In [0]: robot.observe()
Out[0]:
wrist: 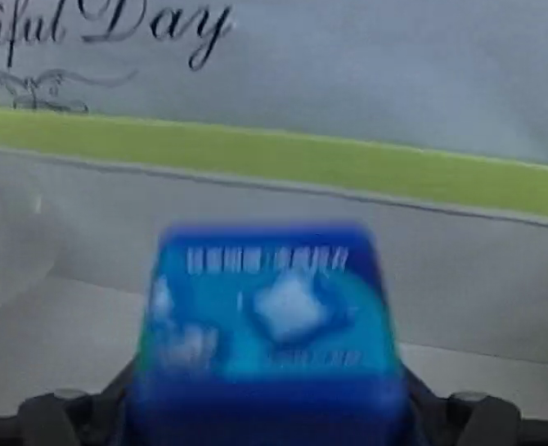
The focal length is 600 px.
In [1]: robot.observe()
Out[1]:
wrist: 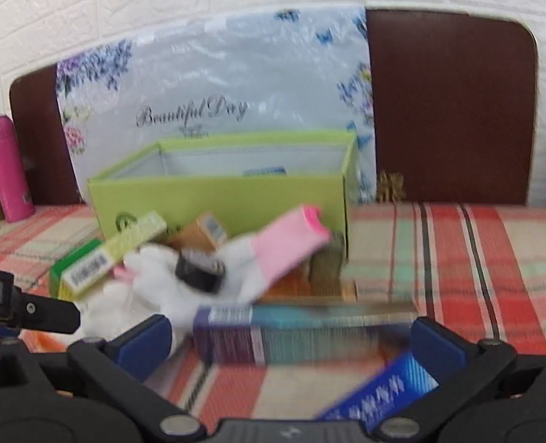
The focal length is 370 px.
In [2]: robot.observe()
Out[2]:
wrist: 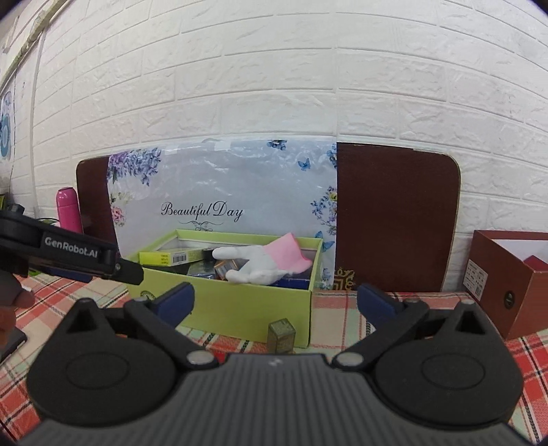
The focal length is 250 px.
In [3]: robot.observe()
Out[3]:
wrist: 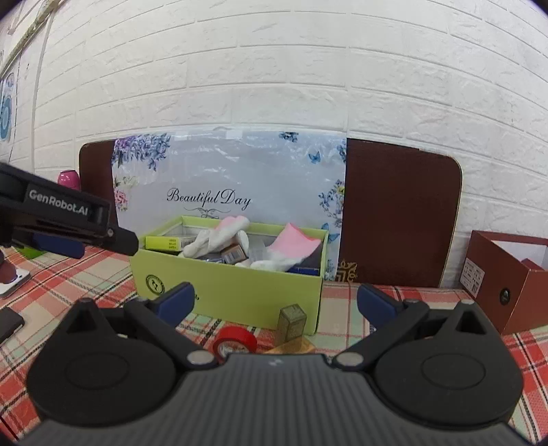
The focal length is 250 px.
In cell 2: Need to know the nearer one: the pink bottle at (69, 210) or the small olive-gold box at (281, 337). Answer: the small olive-gold box
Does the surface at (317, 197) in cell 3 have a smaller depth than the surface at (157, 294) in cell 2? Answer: no
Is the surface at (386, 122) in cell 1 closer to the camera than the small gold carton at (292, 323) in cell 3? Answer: no
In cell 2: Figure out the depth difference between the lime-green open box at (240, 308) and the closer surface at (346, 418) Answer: about 24.6cm
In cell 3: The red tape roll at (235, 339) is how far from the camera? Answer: about 23.6cm
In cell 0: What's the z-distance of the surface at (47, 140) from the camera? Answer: about 22.0cm
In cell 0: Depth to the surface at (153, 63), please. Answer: about 19.4cm
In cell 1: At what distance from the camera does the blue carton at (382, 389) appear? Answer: about 18.9cm
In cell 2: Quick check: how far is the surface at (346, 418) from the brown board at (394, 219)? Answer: about 37.9cm
